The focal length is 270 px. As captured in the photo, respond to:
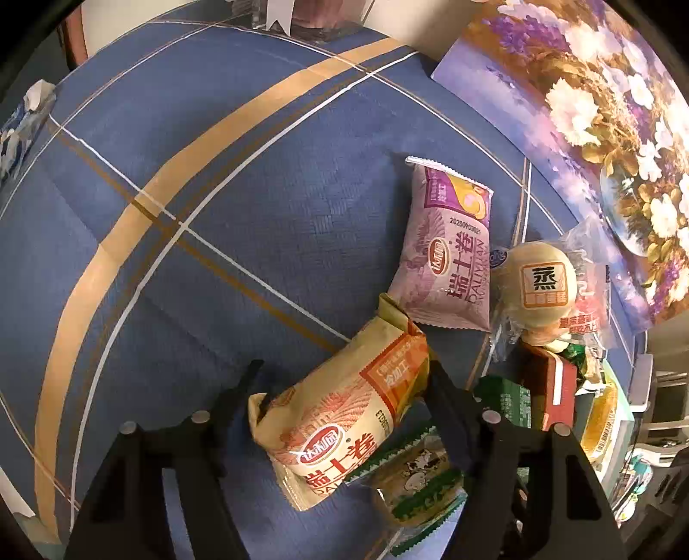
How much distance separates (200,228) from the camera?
123 mm

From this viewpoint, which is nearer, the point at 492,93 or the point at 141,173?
the point at 141,173

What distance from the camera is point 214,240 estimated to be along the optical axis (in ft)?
0.407

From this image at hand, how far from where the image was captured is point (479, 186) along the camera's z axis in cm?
14.1

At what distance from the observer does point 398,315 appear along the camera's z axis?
10.9 cm

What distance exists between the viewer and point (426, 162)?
142 mm

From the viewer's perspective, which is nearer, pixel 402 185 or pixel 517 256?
pixel 517 256

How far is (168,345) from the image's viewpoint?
0.107 m

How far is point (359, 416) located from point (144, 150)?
0.661 ft

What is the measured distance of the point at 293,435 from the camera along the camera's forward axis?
0.258 feet

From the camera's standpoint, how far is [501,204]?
18.9 cm

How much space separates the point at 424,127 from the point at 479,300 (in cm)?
15.9

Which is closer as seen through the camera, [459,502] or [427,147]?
[459,502]

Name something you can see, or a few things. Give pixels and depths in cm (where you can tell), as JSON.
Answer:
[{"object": "yellow-orange Swiss roll pack", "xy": [339, 409], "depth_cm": 8.5}, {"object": "crumpled tissue pack", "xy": [21, 125]}, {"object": "blue tablecloth", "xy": [224, 241], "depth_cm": 12.5}, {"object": "purple Swiss roll pack", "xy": [448, 254], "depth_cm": 12.0}, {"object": "bagged steamed bun", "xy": [542, 284], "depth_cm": 11.7}]

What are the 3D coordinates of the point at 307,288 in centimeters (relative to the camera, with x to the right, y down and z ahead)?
(-1.8, -0.3, 13.2)

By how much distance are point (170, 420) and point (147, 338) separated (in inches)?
1.68

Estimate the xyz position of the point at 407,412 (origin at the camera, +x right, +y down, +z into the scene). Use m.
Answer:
(0.035, 0.064, 0.132)

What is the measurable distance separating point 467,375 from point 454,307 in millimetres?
55
